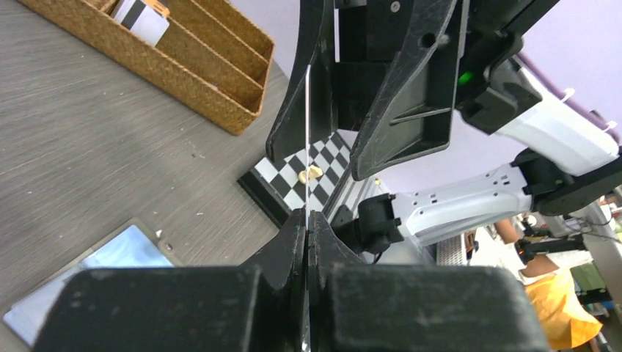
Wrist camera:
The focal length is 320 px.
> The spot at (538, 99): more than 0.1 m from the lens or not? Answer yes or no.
Yes.
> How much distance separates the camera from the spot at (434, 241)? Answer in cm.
80.1 cm.
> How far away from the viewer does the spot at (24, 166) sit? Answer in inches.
12.6 in.
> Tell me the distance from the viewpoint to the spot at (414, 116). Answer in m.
0.175 m.
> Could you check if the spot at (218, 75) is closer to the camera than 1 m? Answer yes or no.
Yes.
